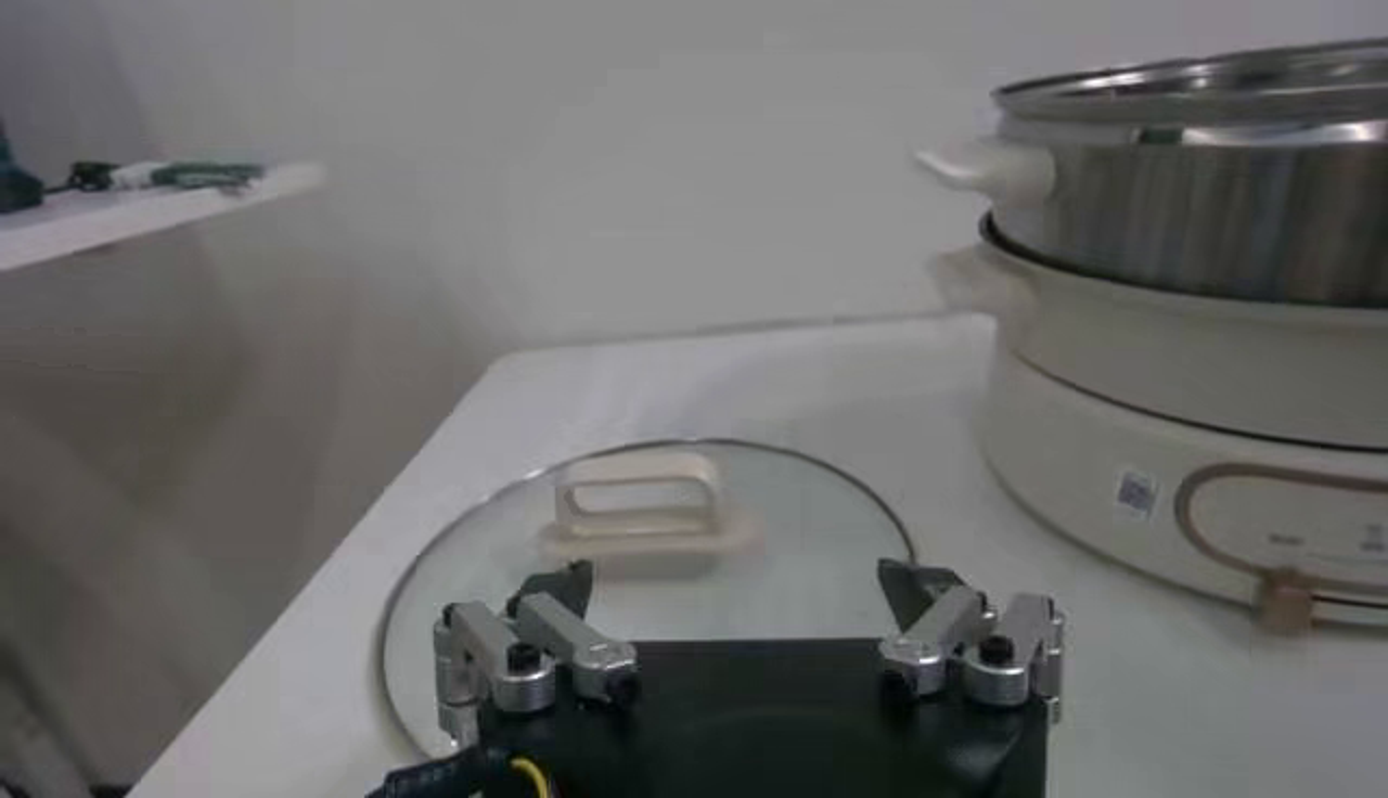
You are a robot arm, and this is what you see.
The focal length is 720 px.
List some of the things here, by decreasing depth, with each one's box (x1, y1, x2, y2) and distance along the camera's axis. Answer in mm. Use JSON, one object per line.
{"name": "glass pot lid", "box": [993, 39, 1388, 126], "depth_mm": 422}
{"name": "glass pot lid", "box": [380, 440, 915, 757], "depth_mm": 408}
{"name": "white electric cooker", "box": [933, 223, 1388, 631], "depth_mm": 288}
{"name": "stainless steel steamer pot", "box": [922, 39, 1388, 308], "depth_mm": 247}

